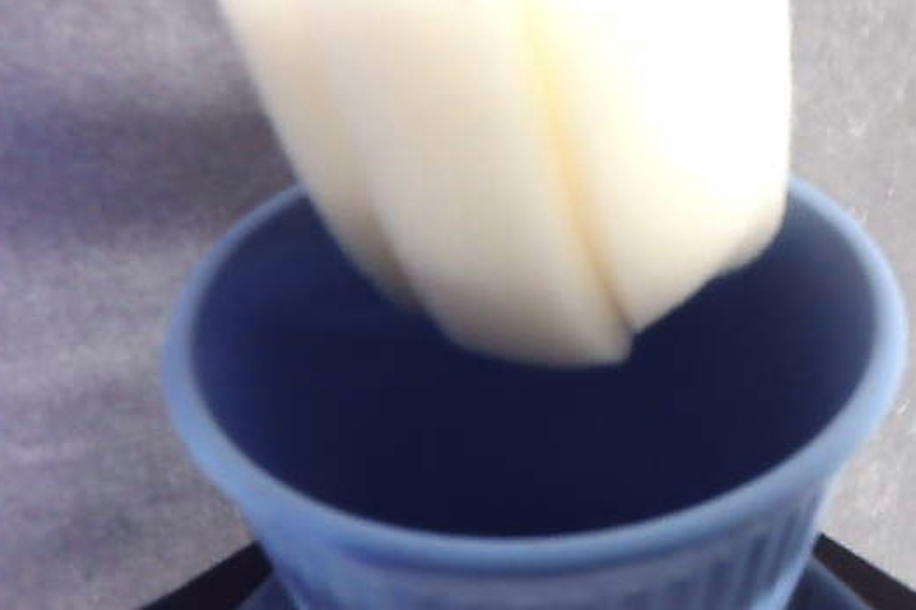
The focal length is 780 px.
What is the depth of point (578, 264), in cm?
9.4
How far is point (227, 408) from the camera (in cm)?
8.6
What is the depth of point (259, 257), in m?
0.098
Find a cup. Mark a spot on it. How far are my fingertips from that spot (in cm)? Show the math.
Where the fingertips would meet: at (547, 522), depth ≈ 13.4 cm
Cup: at (517, 548), depth ≈ 6.5 cm
Forward = object depth - fingertip depth = 6.5 - 13.4 = -6.9 cm
Right of the fingertips ≈ -0.2 cm
Down from the fingertips ≈ -1.1 cm
Distance = √(forward² + right² + down²) = √((-6.9)² + (-0.2)² + (-1.1)²) = 7.0 cm
